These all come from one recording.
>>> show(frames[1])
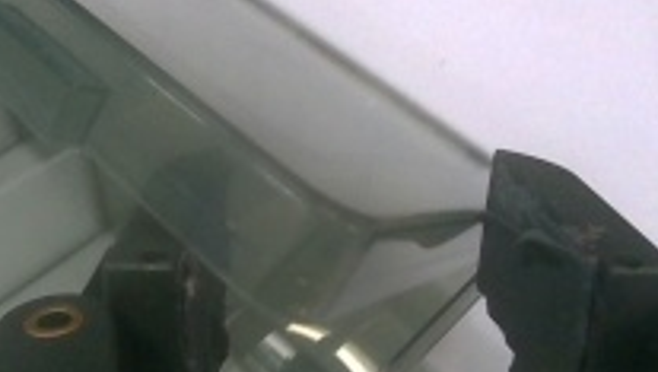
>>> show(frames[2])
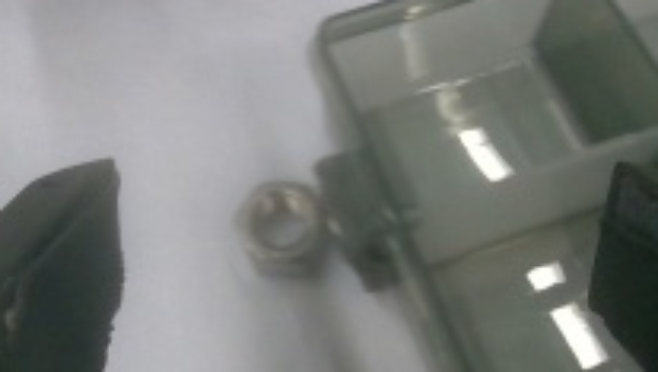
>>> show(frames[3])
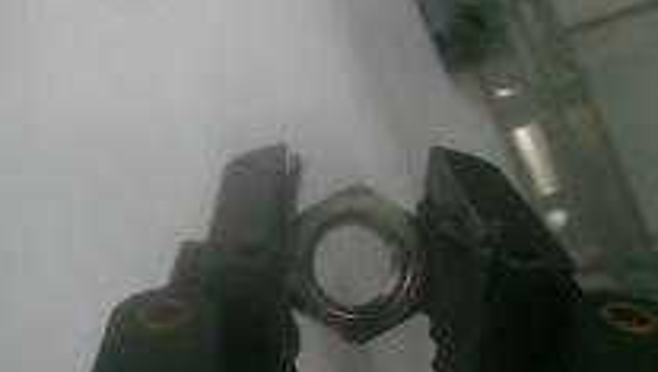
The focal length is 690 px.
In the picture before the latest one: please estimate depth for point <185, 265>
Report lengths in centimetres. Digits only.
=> 17.3
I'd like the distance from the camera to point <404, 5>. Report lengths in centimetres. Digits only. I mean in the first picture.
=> 29.3
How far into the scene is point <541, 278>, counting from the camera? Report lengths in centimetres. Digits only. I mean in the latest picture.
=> 7.4
